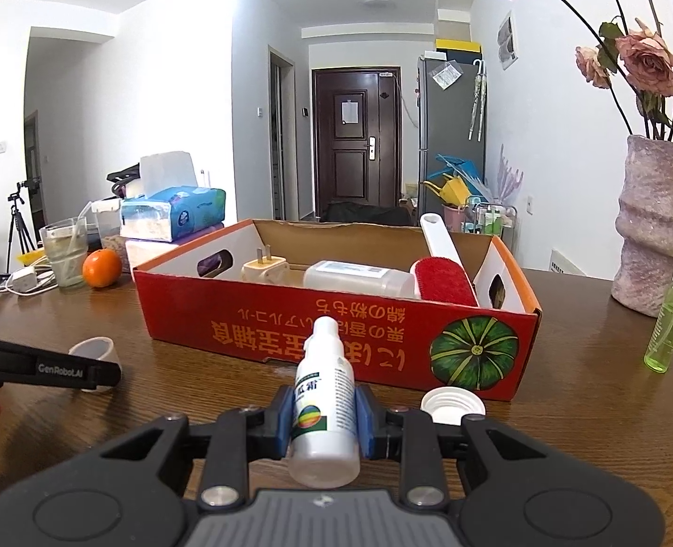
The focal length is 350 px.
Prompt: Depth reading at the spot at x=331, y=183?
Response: Estimated at 4.65 meters.

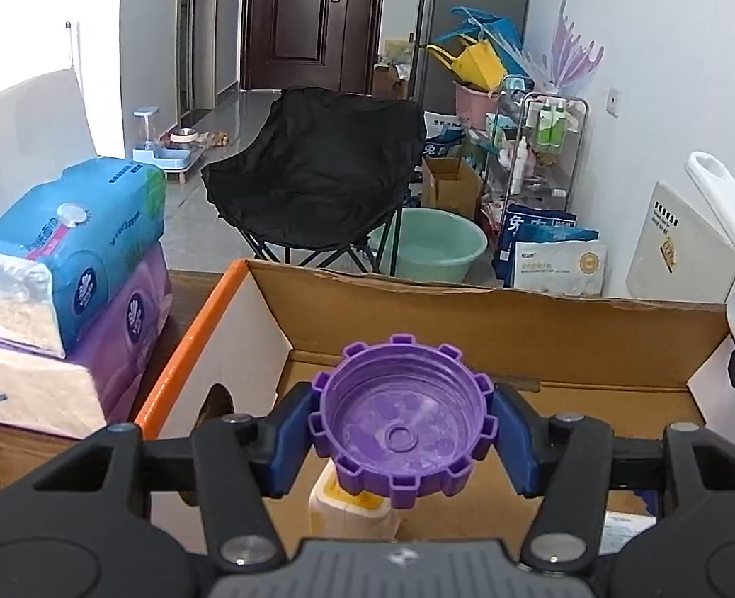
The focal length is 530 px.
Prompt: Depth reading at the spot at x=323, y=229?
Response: Estimated at 1.30 meters.

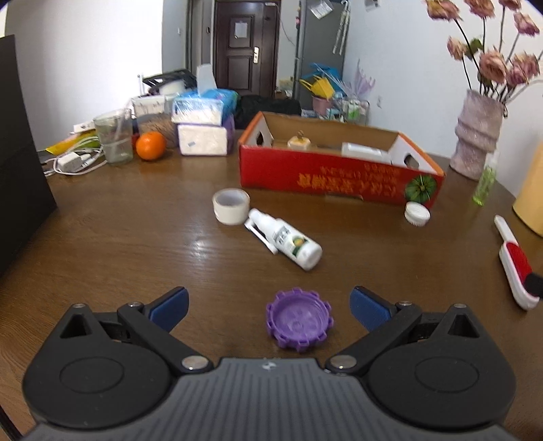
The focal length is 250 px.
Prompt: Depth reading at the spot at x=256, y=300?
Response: Estimated at 0.23 meters.

